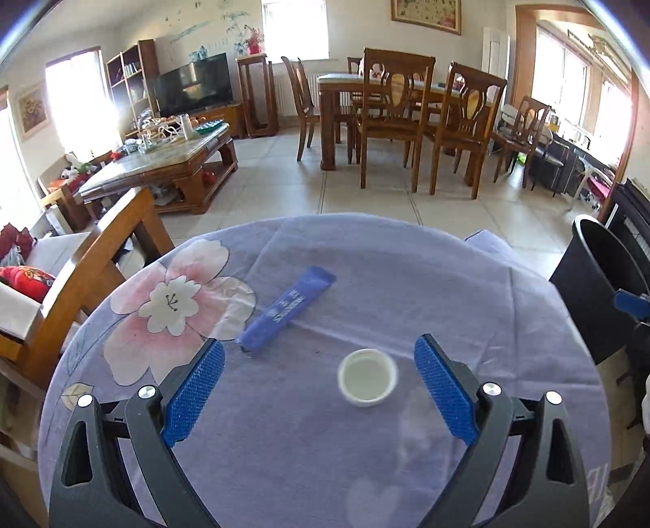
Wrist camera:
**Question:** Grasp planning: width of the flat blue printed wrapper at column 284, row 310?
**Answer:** 2.0 cm.

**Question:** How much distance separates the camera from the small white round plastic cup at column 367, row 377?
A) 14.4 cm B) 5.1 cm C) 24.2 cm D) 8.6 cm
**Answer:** A

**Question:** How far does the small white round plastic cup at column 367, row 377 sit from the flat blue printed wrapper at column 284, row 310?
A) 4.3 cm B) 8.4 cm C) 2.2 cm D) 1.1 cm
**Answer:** B

